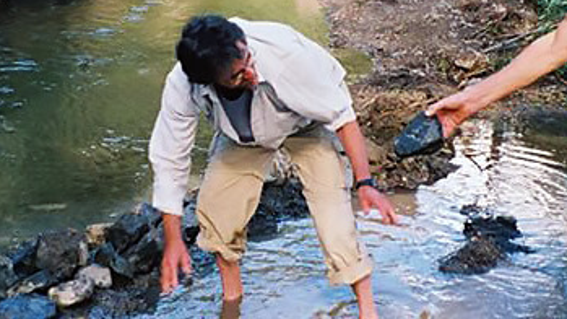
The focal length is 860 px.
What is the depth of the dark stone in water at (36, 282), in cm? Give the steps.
Opposite edges: (17, 293), (53, 274)
True span: about 20.4 cm
Span in pixels = sqrt((53 - 17)^2 + (293 - 274)^2) = 41 px
Depth = focal length * true span / span in pixels = 860 * 20.4 / 41 = 427.9 cm
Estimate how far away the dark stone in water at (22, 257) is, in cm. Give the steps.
Opposite edges: (23, 241), (23, 275)
True span: about 18.0 cm
Span in pixels = 275 - 241 = 34 px
Depth = focal length * true span / span in pixels = 860 * 18.0 / 34 = 455.3 cm
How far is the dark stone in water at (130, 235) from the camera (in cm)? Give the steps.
Opposite edges: (113, 249), (147, 218)
True span: about 24.8 cm
Span in pixels = sqrt((147 - 113)^2 + (249 - 218)^2) = 46 px
Depth = focal length * true span / span in pixels = 860 * 24.8 / 46 = 463.7 cm
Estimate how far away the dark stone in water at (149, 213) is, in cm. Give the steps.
Opposite edges: (138, 205), (159, 223)
True span: about 15.7 cm
Span in pixels = sqrt((159 - 138)^2 + (223 - 205)^2) = 28 px
Depth = focal length * true span / span in pixels = 860 * 15.7 / 28 = 482.2 cm
